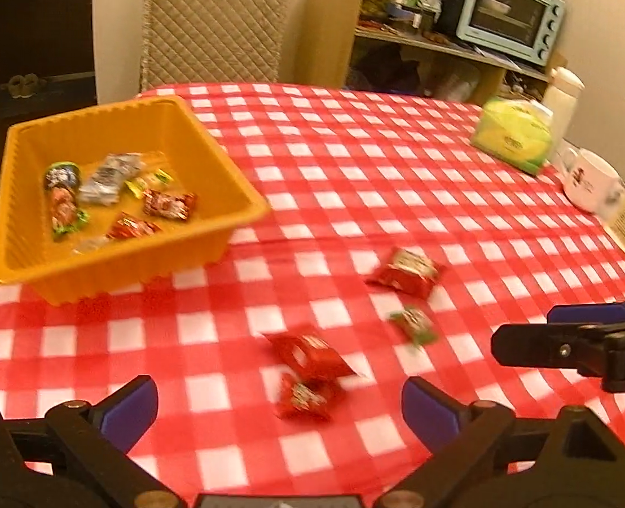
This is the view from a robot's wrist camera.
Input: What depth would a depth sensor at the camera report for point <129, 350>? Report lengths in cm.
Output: 28.9
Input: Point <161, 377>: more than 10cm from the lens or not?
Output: yep
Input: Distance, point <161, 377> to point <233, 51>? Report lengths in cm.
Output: 116.5
